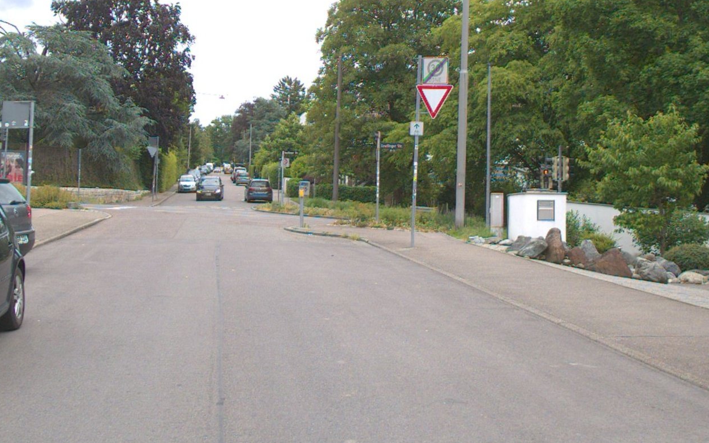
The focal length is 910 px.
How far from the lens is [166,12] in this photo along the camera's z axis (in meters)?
71.3

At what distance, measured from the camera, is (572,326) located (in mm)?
10015

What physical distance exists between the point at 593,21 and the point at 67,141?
31.9 meters

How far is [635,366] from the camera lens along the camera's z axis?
804 centimetres

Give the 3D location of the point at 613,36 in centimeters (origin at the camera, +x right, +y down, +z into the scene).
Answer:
(884, -604, 3153)

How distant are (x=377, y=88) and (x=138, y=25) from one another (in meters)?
23.9

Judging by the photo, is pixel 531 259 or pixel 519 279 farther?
pixel 531 259

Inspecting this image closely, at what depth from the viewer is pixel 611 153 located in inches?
1017

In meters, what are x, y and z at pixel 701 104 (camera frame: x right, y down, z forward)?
(10.69, -3.46, 28.64)

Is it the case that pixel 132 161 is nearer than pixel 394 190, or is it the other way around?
pixel 394 190

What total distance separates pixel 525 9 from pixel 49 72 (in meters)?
27.1

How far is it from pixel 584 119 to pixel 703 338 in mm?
22763

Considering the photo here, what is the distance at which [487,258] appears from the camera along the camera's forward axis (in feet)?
59.7

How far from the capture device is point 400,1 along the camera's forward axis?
5565cm

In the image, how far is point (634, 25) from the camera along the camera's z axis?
1188 inches

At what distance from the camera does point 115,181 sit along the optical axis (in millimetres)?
58386

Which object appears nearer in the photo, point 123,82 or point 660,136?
point 660,136

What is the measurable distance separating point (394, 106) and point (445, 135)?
11221 mm

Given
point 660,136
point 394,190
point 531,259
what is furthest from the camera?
point 394,190

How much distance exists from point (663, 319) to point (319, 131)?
5004cm

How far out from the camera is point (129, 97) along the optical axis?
228ft

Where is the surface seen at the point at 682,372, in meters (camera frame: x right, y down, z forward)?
(2.70, 1.18, 7.77)

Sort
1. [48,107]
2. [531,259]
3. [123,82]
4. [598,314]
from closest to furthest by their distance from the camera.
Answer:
[598,314] → [531,259] → [48,107] → [123,82]
